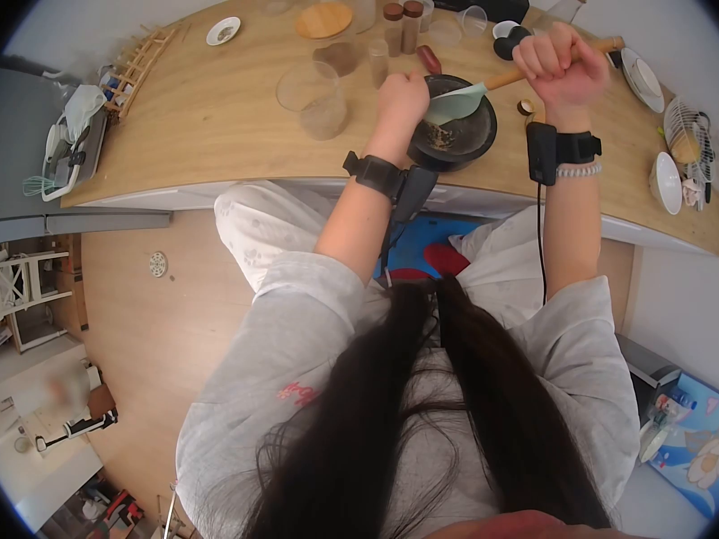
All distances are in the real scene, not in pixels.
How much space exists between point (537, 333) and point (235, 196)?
50.6 centimetres

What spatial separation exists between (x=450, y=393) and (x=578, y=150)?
0.29 metres

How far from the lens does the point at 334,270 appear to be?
300mm

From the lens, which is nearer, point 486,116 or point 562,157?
point 562,157

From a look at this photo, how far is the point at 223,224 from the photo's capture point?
440mm

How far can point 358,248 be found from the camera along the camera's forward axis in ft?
1.03

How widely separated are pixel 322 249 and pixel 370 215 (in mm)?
67

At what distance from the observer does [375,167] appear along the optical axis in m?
0.29

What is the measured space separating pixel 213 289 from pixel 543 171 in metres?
1.72

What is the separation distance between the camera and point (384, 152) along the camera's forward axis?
0.946 feet

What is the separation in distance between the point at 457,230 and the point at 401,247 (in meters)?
0.24

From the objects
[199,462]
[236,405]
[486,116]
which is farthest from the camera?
[486,116]

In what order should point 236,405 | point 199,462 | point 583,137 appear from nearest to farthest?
point 199,462, point 236,405, point 583,137

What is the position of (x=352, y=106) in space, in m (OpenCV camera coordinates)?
(-0.013, -0.272, 0.406)

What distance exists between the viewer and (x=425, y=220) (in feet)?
3.29

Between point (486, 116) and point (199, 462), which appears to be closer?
point (199, 462)

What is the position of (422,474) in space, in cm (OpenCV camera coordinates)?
(4.3, 14.3, 15.1)

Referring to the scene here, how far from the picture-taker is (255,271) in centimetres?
43.7

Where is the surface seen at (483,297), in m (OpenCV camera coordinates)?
(0.222, 0.050, 0.462)

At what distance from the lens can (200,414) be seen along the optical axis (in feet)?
0.56

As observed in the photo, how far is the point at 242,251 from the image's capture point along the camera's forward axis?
0.43 m

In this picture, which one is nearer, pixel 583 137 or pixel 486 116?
pixel 583 137

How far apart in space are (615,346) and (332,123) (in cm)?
48.3
